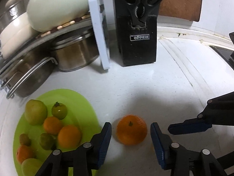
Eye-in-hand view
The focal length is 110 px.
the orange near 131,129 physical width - 1.6in.
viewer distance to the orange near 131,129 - 4.8in.
